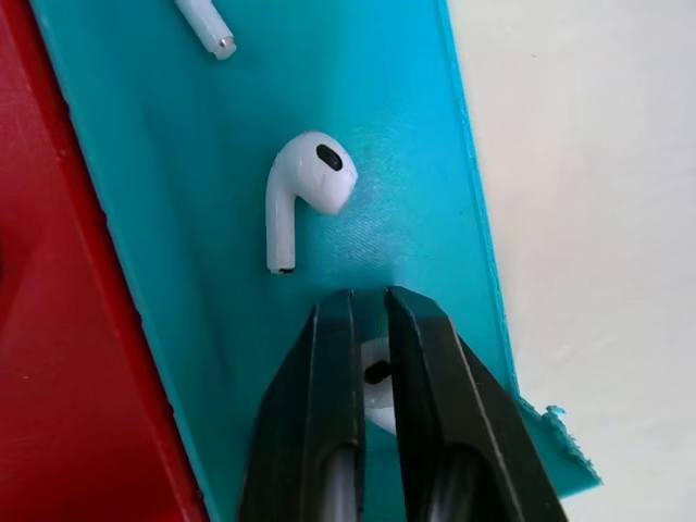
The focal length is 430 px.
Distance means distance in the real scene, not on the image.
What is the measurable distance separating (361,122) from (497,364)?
74 millimetres

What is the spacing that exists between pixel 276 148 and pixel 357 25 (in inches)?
1.26

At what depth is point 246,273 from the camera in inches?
3.76

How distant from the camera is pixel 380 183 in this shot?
0.098m

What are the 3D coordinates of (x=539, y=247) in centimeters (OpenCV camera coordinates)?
(5.4, -0.3, 11.7)

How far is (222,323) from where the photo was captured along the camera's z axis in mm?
94

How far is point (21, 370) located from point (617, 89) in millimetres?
160

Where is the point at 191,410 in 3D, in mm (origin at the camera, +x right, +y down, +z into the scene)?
(-27, 27, 76)

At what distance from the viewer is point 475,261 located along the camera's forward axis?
108mm

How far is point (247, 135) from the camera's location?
92mm

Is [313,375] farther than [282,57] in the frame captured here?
No

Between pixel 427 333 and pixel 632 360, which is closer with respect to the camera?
pixel 427 333

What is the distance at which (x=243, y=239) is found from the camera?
0.094 meters

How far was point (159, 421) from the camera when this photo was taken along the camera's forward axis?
0.272 ft

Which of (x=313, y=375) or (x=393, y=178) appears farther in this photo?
(x=393, y=178)

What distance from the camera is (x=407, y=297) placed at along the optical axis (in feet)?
0.294
